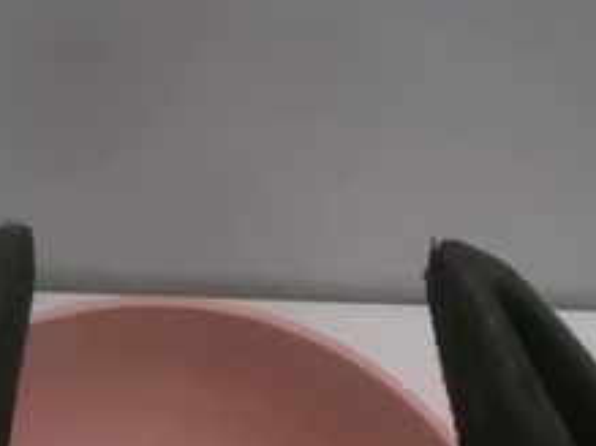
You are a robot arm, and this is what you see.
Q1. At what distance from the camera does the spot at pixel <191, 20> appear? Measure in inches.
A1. It's 9.0 in away.

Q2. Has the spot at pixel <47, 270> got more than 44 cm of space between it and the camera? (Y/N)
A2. N

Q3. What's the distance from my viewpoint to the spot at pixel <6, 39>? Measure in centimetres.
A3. Its depth is about 23.1 cm.

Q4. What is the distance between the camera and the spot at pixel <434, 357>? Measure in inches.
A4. 11.5 in from the camera.

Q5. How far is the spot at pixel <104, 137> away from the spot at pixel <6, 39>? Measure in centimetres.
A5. Straight line: 4.0 cm.

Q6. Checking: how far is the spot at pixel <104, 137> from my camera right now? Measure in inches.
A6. Its depth is about 10.1 in.

